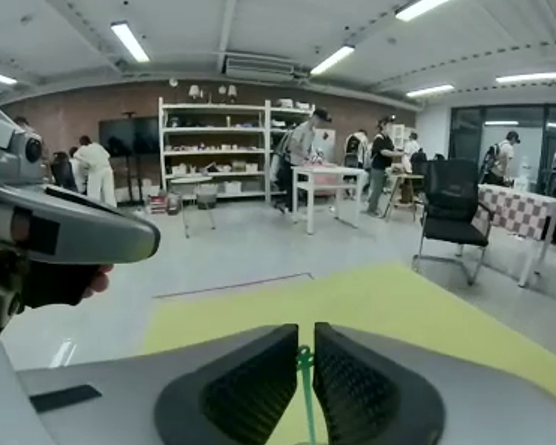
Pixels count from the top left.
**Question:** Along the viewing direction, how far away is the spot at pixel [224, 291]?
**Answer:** I'd estimate 1.666 meters.

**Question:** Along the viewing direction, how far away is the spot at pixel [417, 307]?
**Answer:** I'd estimate 0.402 meters.

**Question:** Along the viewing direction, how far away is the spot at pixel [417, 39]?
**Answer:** I'd estimate 2.476 meters.

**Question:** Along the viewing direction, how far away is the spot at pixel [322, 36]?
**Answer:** I'd estimate 2.872 meters.

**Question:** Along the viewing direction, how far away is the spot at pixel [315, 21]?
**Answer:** I'd estimate 2.474 meters.

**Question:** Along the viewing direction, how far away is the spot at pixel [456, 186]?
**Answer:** I'd estimate 1.564 meters.

